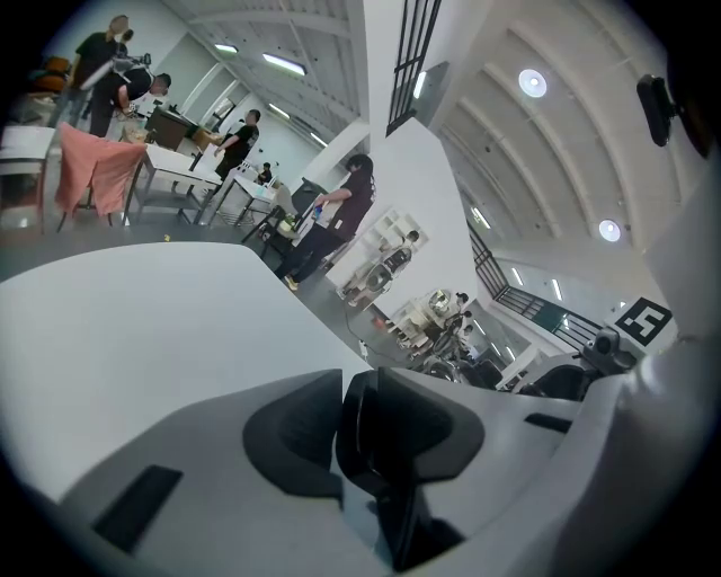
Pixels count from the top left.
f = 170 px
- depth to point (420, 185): 10.7 ft
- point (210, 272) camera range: 1.0 ft
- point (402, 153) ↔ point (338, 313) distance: 11.8 ft
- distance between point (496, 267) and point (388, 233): 15.6 ft
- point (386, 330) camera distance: 11.7 ft
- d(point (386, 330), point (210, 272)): 11.6 ft
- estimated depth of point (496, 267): 17.1 ft
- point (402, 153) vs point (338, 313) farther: point (402, 153)
